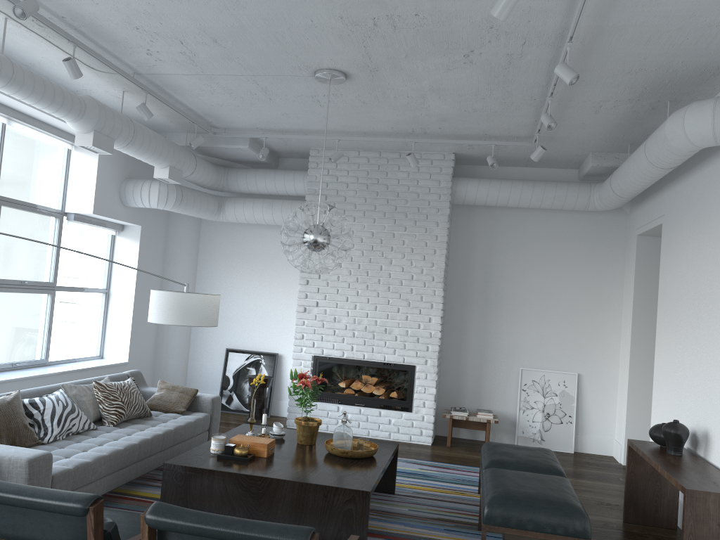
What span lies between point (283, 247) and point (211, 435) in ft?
6.51

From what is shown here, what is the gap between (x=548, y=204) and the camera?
6857mm

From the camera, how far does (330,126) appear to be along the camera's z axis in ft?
20.6

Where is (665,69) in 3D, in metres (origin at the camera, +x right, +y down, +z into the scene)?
(2.07, -1.35, 4.22)

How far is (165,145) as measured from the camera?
6.17 metres

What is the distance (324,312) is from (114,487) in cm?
335

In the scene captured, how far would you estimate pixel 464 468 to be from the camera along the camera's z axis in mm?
5859

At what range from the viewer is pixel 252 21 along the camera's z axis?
398 cm

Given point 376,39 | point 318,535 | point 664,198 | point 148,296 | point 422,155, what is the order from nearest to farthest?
point 318,535 → point 376,39 → point 664,198 → point 422,155 → point 148,296

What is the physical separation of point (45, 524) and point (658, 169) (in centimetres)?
460

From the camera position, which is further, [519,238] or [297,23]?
[519,238]

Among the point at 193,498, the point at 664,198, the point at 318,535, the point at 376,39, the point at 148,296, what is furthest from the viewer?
the point at 148,296

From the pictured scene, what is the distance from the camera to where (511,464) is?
435 centimetres

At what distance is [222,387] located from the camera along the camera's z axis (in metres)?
7.74

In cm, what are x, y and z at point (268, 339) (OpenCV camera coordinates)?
(-114, 87, 779)

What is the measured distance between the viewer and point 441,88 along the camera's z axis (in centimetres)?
492

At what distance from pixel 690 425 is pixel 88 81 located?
567cm

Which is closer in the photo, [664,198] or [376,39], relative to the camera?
[376,39]

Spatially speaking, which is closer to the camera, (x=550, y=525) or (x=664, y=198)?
(x=550, y=525)

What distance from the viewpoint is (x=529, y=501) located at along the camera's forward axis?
3510mm

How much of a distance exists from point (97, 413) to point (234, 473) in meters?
1.59

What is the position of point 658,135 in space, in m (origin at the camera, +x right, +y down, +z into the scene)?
(2.12, -0.96, 4.44)

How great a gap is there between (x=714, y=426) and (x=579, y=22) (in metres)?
2.79
